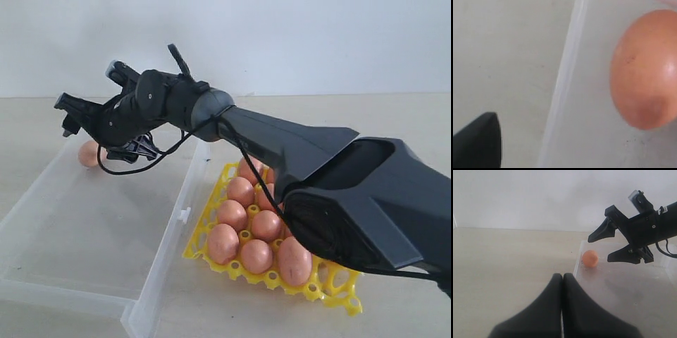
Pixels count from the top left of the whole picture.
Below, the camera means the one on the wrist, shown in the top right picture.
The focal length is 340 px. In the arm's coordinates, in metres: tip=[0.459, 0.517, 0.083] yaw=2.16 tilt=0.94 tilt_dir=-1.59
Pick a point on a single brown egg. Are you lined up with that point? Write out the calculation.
Single brown egg: pixel (655, 68)
Going straight down, the gripper lands at: (670, 130)
Offset right in the image ≈ 0.002 m
Offset up in the image ≈ 0.026 m
Image right, in the arm's axes = (cos(yaw), sin(yaw)) = (cos(2.16), sin(2.16)) = (-0.556, 0.831)
Image up, in the arm's axes = (-sin(yaw), cos(yaw)) = (-0.831, -0.556)
Move = offset right × image right + offset up × image up = 0.002 × (-0.556, 0.831) + 0.026 × (-0.831, -0.556) = (-0.023, -0.013) m
Target = tip + move = (0.459, 0.517) + (-0.023, -0.013) = (0.436, 0.504) m
Distance to move = √((-0.023)² + (-0.013)²) = 0.026 m
Lined up (within 0.02 m)? 0.026 ≥ 0.02, so no
